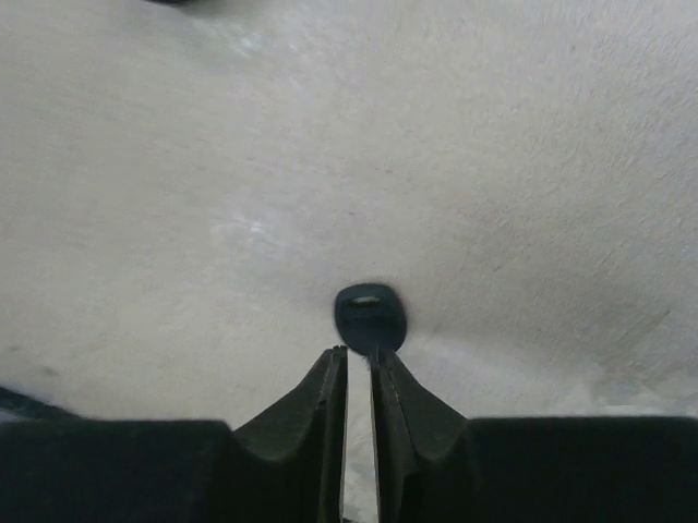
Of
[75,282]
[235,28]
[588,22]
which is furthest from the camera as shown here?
[75,282]

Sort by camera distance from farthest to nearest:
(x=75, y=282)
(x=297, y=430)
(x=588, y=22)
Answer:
(x=75, y=282), (x=588, y=22), (x=297, y=430)

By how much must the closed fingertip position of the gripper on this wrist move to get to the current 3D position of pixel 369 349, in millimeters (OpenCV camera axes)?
(4, 5, 28)

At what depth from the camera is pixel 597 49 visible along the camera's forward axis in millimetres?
136

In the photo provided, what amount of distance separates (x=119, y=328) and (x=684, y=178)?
0.709 ft

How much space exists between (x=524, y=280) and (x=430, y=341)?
0.040 meters

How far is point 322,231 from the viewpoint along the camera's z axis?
0.170 meters

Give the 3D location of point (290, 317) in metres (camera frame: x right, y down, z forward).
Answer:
(-0.022, 0.022, 0.184)

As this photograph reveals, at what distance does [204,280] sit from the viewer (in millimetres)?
187

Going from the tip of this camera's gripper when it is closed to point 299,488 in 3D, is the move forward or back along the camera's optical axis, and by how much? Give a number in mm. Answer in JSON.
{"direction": "back", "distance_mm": 96}

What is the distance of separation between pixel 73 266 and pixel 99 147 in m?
0.052

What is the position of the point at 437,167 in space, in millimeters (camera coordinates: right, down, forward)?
(29, -31, 155)

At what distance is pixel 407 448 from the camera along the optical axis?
65mm

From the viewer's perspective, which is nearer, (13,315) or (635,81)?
(635,81)

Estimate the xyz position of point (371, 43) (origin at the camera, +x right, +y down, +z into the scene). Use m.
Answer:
(0.007, -0.068, 0.148)

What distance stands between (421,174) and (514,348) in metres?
0.071

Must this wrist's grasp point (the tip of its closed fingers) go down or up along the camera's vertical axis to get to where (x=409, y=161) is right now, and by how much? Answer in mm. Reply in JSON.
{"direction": "up", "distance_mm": 61}

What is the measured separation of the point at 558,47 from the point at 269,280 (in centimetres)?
12.4

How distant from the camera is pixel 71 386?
0.218m

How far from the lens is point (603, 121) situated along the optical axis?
0.141 metres

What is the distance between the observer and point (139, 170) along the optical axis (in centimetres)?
17.8

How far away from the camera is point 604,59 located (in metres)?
0.136

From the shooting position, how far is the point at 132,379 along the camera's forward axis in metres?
0.209

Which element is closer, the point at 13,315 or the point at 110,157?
the point at 110,157

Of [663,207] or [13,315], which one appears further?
[13,315]

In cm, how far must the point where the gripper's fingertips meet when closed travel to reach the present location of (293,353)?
4.8
